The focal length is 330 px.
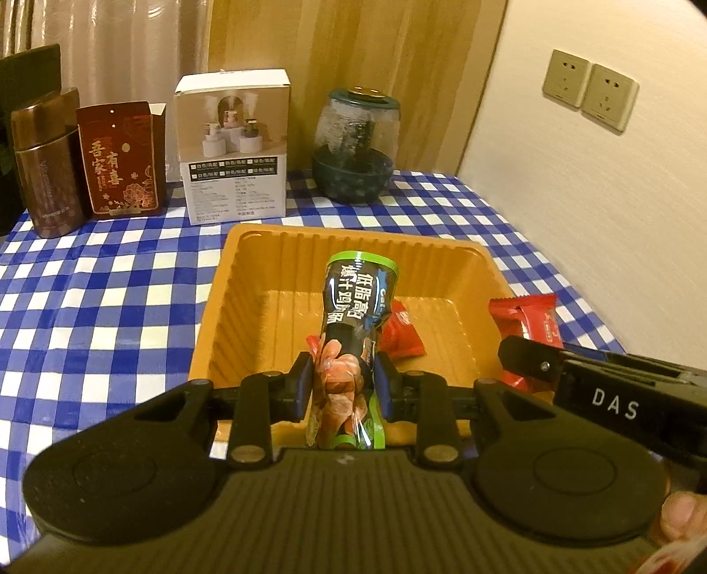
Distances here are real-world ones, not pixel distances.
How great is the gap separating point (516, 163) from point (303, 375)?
567 millimetres

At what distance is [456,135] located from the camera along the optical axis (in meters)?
0.597

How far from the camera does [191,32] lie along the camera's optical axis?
860 millimetres

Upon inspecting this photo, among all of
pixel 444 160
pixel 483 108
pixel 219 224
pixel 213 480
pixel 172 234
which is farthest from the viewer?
pixel 444 160

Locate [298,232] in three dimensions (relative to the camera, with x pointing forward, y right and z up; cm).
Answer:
(31.3, -4.5, 4.4)

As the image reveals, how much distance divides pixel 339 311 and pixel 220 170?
291 millimetres

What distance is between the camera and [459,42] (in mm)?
453

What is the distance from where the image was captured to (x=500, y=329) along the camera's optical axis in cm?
18.8

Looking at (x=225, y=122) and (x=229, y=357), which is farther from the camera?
(x=225, y=122)

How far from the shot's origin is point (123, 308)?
0.920 feet

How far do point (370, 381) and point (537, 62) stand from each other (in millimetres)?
589

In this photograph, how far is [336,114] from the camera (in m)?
0.402

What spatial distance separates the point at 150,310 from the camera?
0.946 ft

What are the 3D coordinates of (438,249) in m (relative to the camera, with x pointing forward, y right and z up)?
(0.335, 0.098, 0.031)

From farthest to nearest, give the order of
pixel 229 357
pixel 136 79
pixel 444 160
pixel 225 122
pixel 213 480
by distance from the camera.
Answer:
pixel 136 79, pixel 444 160, pixel 225 122, pixel 229 357, pixel 213 480

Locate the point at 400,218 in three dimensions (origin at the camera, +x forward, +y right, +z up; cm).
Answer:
(48.5, 8.3, 9.2)

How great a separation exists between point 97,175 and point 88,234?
0.265 ft

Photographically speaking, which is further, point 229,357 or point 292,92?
point 292,92

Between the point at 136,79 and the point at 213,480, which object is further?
the point at 136,79

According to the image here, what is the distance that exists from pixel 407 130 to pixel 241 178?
1.110 feet

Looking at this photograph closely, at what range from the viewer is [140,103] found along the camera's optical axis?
0.956ft

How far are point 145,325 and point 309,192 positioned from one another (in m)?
0.319

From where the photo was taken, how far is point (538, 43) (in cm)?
38.4
